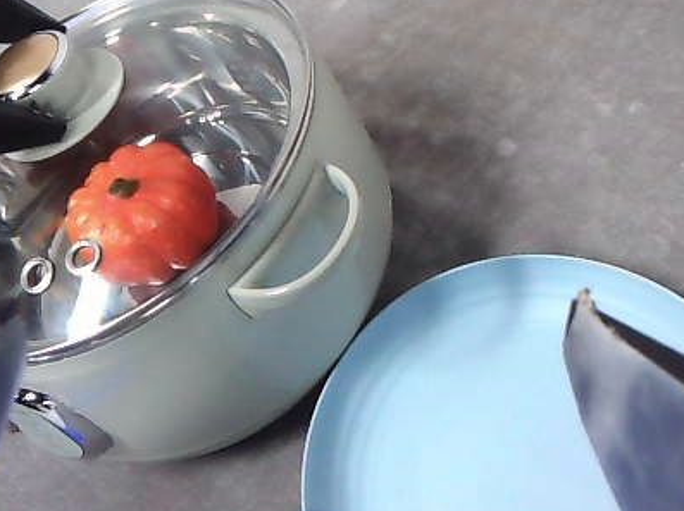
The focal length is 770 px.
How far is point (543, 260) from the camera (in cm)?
37.6
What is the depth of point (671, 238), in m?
0.384
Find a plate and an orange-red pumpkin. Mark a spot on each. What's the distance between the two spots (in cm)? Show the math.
Plate: pixel (491, 430), depth: about 8.7 cm
Orange-red pumpkin: pixel (143, 210), depth: about 39.5 cm
Gap across the image: about 10.0 cm
Depth gap = 39.5 - 8.7 = 30.8 cm
Total distance = sqrt(gap across the image^2 + depth gap^2) = sqrt(10.0^2 + 30.8^2) = 32.4 cm
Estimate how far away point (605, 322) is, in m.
0.102
